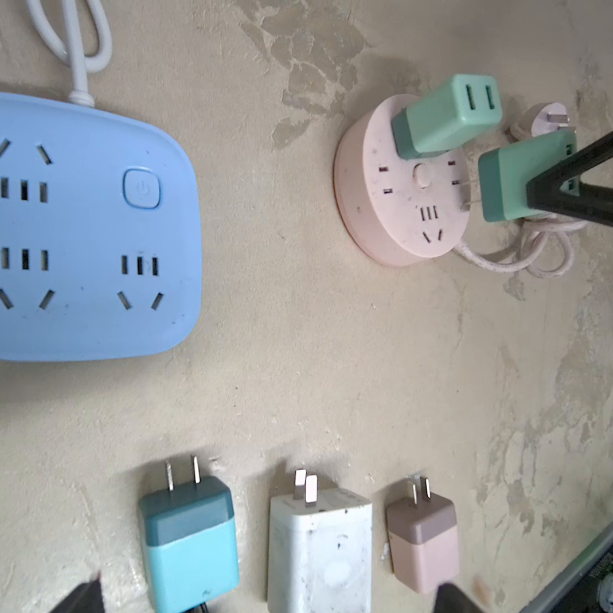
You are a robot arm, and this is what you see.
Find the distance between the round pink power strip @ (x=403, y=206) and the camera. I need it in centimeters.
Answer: 24.6 cm.
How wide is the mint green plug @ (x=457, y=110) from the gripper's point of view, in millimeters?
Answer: 34 mm.
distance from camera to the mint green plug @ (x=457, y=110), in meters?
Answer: 0.222 m.
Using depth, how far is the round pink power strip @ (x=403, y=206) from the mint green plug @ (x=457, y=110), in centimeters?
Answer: 5.6 cm.
